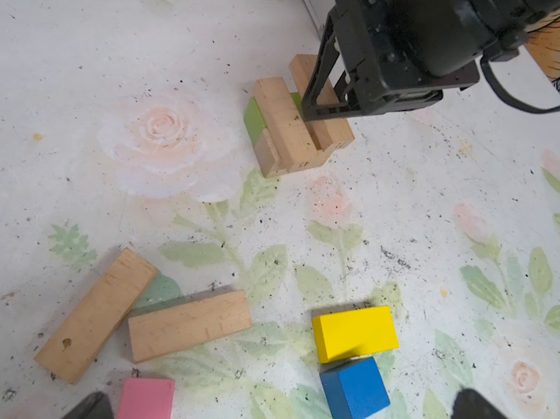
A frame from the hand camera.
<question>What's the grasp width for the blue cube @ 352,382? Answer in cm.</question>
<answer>Approximately 3.9 centimeters.</answer>
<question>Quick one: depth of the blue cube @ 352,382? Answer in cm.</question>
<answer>Maybe 23.0 centimeters.</answer>
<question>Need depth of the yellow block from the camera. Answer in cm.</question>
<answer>The yellow block sits about 25.9 centimeters away.</answer>
